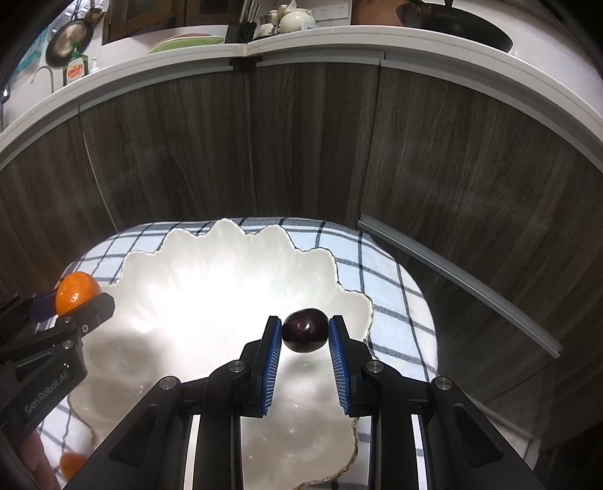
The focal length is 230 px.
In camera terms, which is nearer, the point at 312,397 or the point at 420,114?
the point at 312,397

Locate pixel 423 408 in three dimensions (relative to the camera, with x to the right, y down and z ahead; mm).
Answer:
(42, 53, 62)

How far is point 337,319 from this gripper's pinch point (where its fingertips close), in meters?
0.02

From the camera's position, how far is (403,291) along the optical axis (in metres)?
0.28

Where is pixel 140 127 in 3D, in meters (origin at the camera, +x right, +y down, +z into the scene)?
(-0.372, -0.299, 0.362)

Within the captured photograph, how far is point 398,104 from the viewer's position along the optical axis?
0.983 ft

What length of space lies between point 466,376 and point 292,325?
63.3 centimetres

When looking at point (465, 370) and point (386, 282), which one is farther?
point (465, 370)

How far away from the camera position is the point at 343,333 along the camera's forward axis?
10.2 centimetres

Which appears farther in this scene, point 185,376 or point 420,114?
point 420,114

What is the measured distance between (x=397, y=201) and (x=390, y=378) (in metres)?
0.40

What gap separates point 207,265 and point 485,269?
1.482 feet

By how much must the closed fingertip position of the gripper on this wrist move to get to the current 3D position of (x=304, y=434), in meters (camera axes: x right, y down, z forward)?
(-0.001, 0.100, 0.015)

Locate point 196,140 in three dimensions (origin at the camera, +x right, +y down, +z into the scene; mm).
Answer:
(-278, -308, 494)

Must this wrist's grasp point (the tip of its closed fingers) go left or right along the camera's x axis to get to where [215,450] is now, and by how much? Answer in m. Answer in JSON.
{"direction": "left", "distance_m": 0.024}

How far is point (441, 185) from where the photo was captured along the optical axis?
1.076 feet

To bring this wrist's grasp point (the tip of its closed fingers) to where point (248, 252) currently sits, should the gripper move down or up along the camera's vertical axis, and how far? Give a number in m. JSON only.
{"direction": "up", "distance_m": 0.045}

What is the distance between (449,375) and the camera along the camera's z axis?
51.0 cm

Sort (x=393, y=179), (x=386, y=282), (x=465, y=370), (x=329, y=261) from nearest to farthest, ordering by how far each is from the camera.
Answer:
(x=329, y=261)
(x=386, y=282)
(x=393, y=179)
(x=465, y=370)

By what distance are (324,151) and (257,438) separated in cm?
50.4

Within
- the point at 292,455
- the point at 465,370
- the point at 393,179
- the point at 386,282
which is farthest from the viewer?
the point at 465,370

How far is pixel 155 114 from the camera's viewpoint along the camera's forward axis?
0.37 metres

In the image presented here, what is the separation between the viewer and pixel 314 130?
449mm

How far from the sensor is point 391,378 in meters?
0.07

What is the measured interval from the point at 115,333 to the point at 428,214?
49.8 centimetres

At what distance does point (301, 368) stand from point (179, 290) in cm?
16.6

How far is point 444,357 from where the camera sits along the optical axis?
1.626 feet
